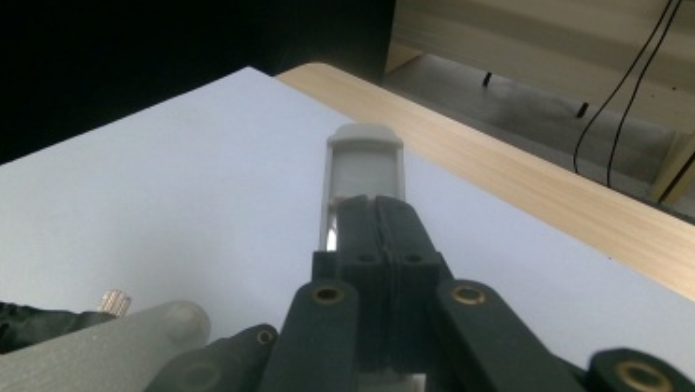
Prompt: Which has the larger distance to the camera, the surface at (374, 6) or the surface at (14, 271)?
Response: surface at (374, 6)

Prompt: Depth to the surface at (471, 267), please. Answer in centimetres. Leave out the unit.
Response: 25.7

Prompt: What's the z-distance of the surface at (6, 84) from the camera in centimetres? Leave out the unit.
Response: 52.9

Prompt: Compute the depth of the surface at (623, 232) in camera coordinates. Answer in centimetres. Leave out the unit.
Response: 31.3

